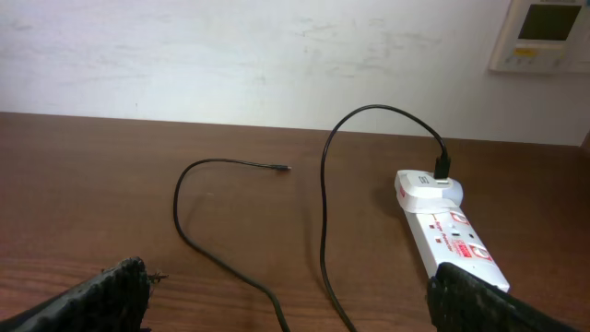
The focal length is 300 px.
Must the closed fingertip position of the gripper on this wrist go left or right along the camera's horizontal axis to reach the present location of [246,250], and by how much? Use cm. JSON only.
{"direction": "left", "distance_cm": 5.0}

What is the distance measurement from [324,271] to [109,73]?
56.9 cm

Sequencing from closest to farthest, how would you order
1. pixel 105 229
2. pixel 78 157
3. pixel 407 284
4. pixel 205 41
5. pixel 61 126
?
pixel 407 284
pixel 105 229
pixel 78 157
pixel 205 41
pixel 61 126

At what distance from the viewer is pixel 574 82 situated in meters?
0.549

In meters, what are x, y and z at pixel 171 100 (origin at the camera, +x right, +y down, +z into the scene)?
(-0.247, -0.133, 0.613)

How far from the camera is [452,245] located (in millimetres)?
311

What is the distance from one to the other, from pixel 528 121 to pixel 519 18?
20.7 centimetres

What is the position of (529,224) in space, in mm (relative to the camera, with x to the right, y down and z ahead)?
(310, 78, 387)

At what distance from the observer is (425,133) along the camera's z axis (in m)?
0.618

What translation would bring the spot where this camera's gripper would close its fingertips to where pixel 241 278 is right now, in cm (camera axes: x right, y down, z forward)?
(-5.1, 7.8, 20.2)

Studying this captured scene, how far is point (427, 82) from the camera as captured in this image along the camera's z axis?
566 mm

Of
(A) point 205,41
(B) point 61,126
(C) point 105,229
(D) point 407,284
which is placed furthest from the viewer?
(B) point 61,126

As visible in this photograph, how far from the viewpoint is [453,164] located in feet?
1.707

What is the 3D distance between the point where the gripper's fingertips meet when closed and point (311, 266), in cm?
23.2

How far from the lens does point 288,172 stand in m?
0.474

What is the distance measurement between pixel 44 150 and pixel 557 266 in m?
0.750

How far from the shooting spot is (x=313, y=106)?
23.72 inches

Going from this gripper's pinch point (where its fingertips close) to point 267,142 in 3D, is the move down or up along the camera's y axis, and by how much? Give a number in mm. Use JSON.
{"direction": "up", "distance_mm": 77}

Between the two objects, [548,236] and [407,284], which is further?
[548,236]

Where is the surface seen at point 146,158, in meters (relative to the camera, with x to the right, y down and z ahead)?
(-0.244, -0.011, 0.498)

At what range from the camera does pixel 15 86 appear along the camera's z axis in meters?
0.616

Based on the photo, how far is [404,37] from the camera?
529 millimetres

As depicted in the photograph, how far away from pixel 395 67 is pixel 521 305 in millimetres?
552

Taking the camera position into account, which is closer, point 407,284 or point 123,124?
point 407,284

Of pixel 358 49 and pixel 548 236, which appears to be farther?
pixel 358 49

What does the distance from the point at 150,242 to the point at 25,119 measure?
52.2 cm

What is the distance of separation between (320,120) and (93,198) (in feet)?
1.360
